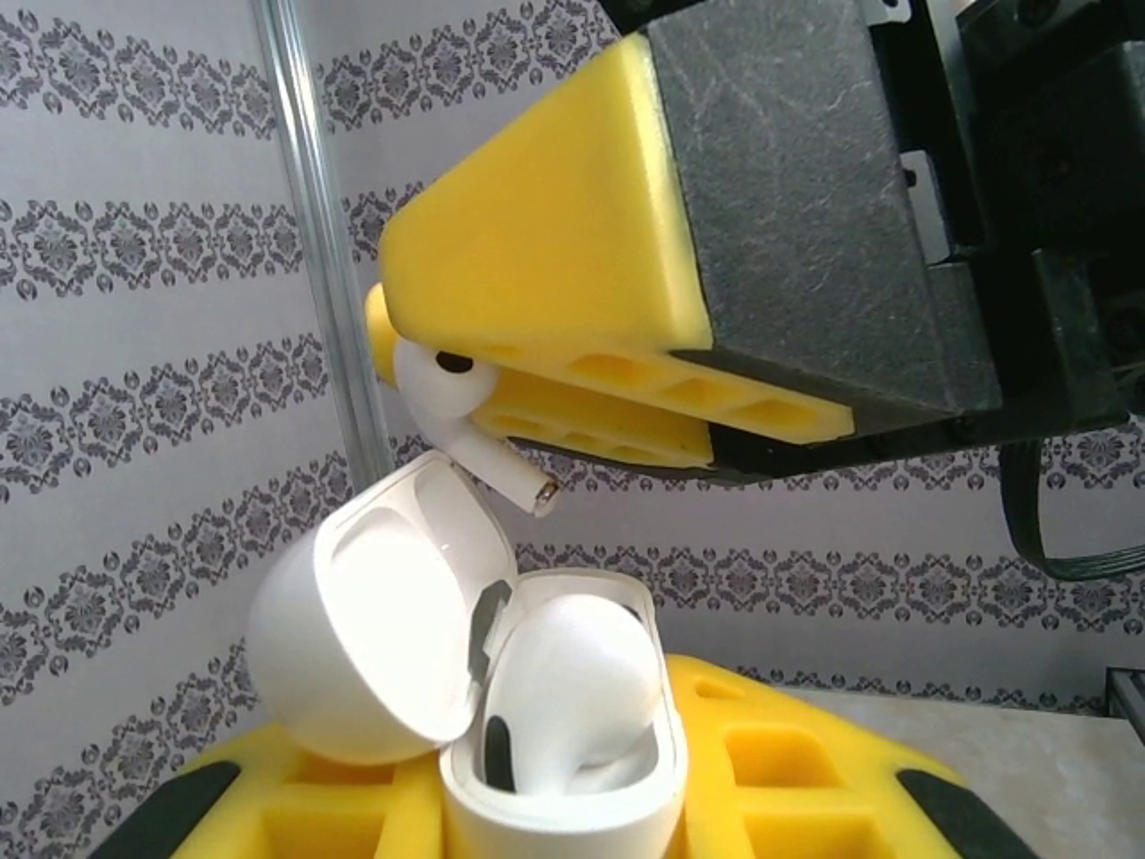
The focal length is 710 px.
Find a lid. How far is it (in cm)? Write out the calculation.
Position in the image: (415, 564)
Endpoints: (364, 493), (480, 684)
Size in pixels = sqrt((480 - 364)^2 + (684 - 493)^2) = 223 px
Actual size ≈ 2.2 cm
Depth = focal length * actual size / size in pixels = 710 * 2.2 / 223 = 7.0 cm
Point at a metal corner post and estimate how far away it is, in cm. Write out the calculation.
Position in the image: (367, 448)
Endpoints: (303, 245), (345, 236)
Size in pixels = sqrt((345 - 303)^2 + (245 - 236)^2) = 43 px
Actual size ≈ 4.5 cm
Depth = focal length * actual size / size in pixels = 710 * 4.5 / 43 = 74.3 cm
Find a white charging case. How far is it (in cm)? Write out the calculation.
Position in the image: (383, 616)
Endpoints: (288, 551), (681, 807)
Size in pixels = sqrt((681 - 288)^2 + (807 - 551)^2) = 469 px
Actual size ≈ 3.8 cm
Depth = focal length * actual size / size in pixels = 710 * 3.8 / 469 = 5.8 cm
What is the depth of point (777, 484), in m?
0.671
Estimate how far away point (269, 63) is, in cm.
71.1
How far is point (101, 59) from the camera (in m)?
0.559
